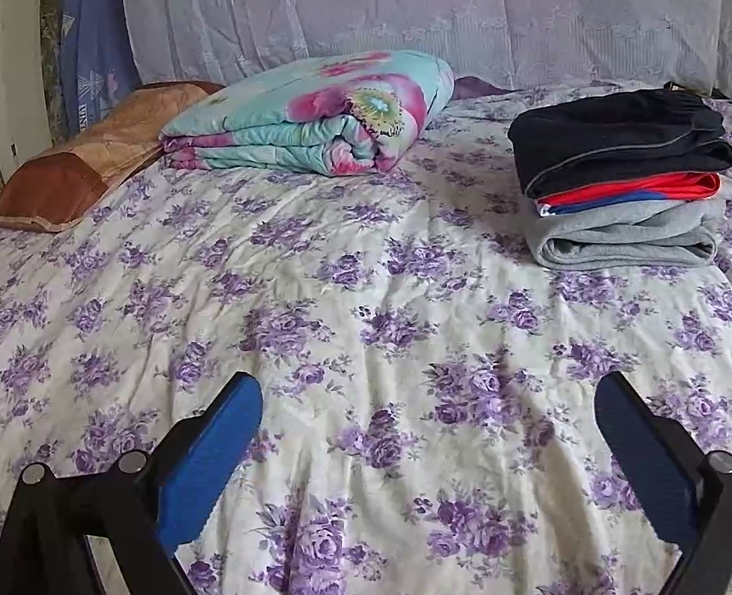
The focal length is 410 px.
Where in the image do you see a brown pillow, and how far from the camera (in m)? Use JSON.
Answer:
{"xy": [92, 161], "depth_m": 0.565}

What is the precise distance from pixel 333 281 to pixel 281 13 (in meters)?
0.795

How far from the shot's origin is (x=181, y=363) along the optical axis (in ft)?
0.945

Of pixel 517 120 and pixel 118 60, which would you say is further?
pixel 118 60

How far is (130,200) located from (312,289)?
383 millimetres

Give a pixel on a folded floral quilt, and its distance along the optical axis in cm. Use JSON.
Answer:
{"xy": [318, 122], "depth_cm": 52.9}

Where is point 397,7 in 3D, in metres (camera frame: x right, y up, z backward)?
(0.045, 0.622, -0.717)

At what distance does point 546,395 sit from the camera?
0.815 ft

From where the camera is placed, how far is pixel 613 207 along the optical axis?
33.3 cm

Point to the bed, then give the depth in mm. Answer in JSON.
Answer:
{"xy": [365, 293], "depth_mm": 347}

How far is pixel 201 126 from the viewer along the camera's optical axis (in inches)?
23.79

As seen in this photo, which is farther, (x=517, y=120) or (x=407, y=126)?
(x=407, y=126)

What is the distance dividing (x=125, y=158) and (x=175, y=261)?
37.9 centimetres

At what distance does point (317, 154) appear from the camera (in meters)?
0.541

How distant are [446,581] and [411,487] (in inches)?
2.38

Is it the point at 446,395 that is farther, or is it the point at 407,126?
the point at 407,126

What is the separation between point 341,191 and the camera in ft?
1.623

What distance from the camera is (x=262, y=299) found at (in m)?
0.342

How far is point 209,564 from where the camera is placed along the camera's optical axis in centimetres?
17.0

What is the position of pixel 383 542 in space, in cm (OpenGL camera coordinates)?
(0.5, -13.0, -18.9)
